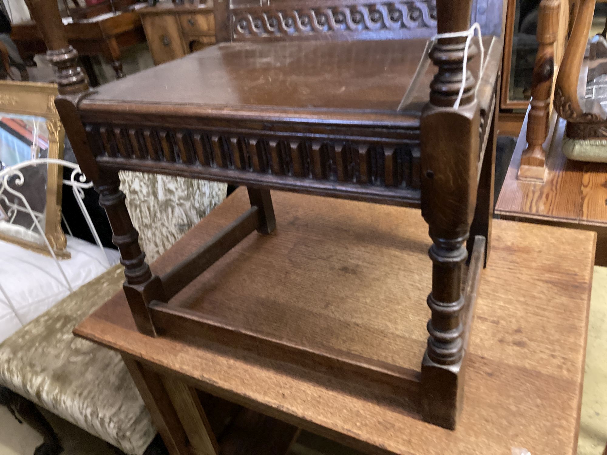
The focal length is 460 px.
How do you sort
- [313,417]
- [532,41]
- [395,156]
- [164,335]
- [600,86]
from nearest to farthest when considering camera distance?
[395,156], [313,417], [164,335], [600,86], [532,41]

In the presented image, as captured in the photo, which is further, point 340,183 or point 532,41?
point 532,41

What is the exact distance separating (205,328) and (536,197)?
0.93m

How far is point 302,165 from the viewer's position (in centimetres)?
51

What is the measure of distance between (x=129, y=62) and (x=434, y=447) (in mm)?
2785

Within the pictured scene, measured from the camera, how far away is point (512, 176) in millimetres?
1313

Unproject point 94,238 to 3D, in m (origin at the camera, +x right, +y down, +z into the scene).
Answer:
(-0.77, 0.04, 1.70)

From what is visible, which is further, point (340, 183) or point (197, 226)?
point (197, 226)

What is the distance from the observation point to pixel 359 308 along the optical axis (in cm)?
79

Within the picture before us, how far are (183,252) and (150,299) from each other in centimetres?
25

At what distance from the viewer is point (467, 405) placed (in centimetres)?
61

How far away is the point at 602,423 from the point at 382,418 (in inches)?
36.5

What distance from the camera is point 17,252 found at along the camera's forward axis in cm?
156

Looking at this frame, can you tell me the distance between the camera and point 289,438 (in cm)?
116

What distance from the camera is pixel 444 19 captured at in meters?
0.37

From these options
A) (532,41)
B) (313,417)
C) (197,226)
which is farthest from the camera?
(532,41)

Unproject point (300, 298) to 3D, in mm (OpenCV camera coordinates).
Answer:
(-5, 128, 835)

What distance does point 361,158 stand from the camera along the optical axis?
1.55ft

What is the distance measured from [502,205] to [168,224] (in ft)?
3.21

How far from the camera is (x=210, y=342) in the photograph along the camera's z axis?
0.78m

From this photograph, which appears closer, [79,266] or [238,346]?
[238,346]

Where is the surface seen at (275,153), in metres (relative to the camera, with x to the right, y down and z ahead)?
(-0.03, -0.08, 0.52)

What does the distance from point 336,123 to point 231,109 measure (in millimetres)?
130
